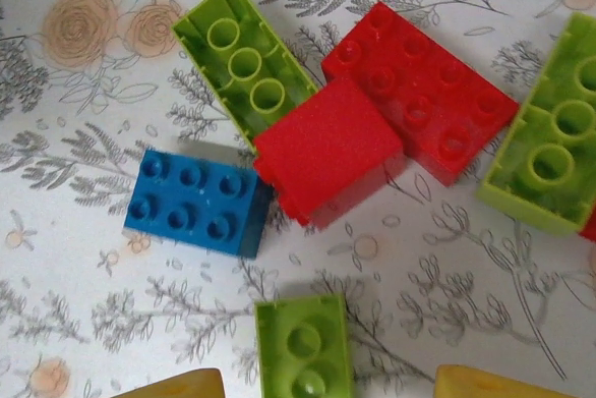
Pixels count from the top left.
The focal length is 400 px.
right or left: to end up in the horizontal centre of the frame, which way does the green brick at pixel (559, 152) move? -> left
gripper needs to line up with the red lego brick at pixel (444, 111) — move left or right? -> right
